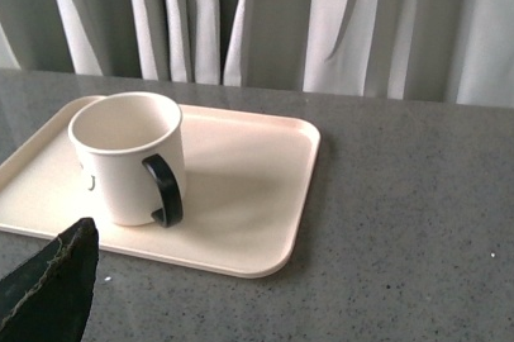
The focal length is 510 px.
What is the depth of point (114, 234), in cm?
43.5
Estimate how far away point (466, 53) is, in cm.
58.7
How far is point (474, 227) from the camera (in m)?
0.438
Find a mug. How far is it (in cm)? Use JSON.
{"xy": [127, 134], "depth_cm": 46.2}
